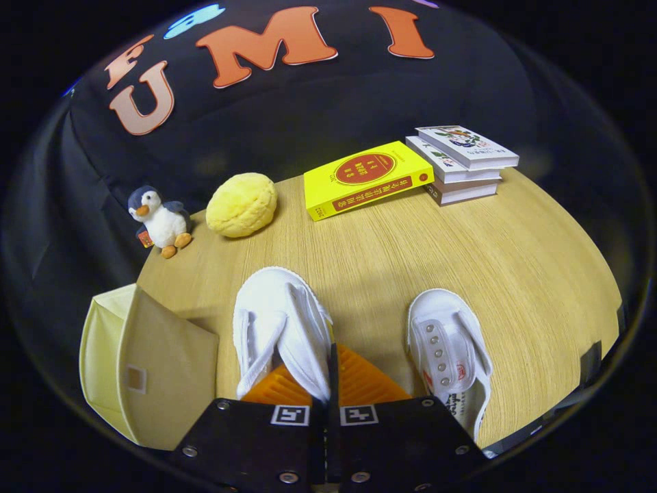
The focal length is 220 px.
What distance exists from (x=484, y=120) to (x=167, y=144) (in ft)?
3.289

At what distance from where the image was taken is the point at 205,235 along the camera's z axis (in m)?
0.497

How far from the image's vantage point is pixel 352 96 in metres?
0.454

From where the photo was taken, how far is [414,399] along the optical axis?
2.54 inches

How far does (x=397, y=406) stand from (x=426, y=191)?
17.71 inches

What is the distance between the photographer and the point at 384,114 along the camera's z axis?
19.32 inches

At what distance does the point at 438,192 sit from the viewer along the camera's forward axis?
37.9 cm

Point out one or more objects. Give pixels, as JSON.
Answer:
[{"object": "open yellow storage box", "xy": [146, 363]}, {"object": "wooden table", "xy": [530, 274]}]

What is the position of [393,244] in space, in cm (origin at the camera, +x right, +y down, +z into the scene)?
(10.6, -0.5, 35.9)

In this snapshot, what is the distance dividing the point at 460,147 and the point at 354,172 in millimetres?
241

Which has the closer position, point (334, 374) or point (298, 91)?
point (334, 374)

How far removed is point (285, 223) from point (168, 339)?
0.330m

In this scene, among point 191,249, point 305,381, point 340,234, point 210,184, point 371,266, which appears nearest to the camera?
point 305,381

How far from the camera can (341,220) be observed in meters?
0.419

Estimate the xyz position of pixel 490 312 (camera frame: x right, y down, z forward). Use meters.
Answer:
(0.222, 0.100, 0.236)

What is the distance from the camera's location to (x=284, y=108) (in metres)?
0.481

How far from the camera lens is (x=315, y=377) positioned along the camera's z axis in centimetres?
9.3

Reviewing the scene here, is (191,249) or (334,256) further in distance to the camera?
(191,249)
